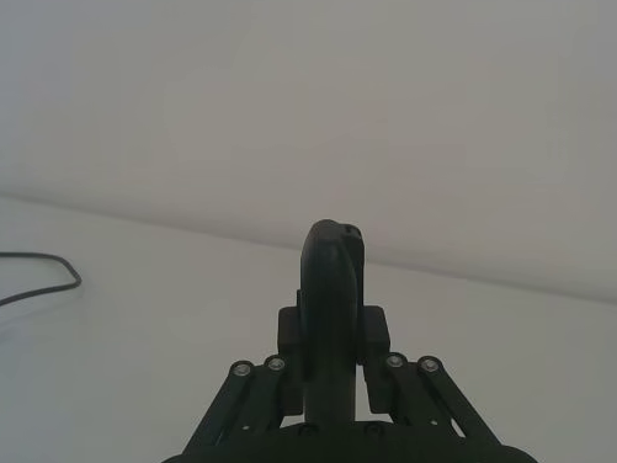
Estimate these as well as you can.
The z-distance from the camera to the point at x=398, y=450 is 10.8cm.
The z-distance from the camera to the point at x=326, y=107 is 50.0cm.
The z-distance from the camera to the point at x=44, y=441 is 31.0cm.
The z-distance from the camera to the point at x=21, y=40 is 57.2cm.
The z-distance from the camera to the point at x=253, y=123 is 53.2cm.
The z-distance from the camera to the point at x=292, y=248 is 57.7cm.
